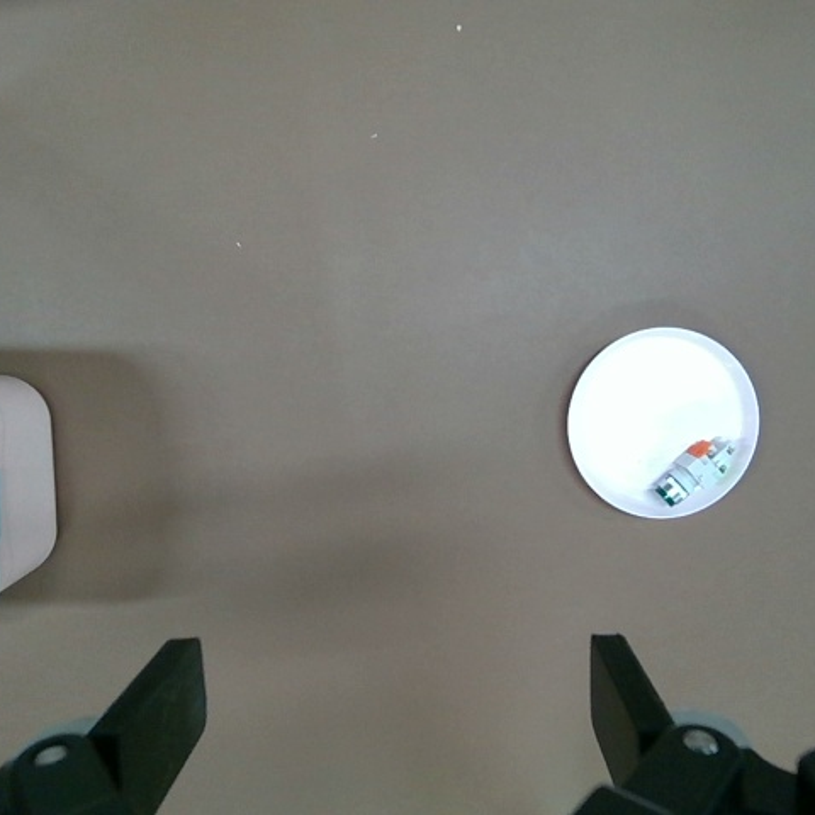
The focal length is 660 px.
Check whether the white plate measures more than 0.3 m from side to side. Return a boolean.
False
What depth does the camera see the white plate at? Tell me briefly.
Maybe 0.639 m.
